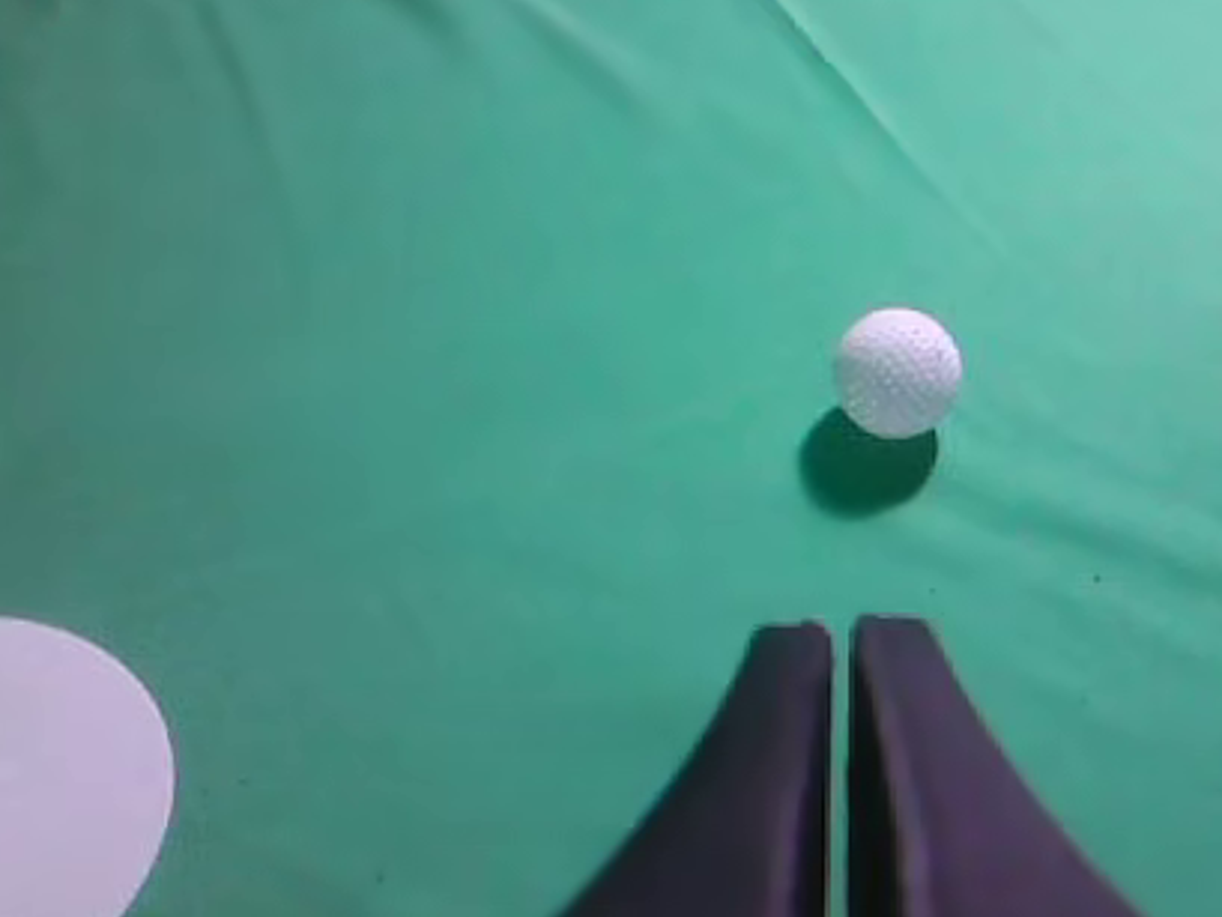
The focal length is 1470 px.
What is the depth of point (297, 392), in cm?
46.5
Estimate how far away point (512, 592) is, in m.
0.414
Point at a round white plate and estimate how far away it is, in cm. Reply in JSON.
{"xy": [19, 748], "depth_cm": 36.9}
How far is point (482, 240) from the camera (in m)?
0.520
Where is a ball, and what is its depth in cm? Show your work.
Position in the image: (900, 365)
Edges: (897, 309), (897, 437)
Size in the image = 437 - 309 = 128 px
Real size: about 3.9 cm
Depth = focal length * real size / size in the image = 1470 * 3.9 / 128 = 44.8 cm
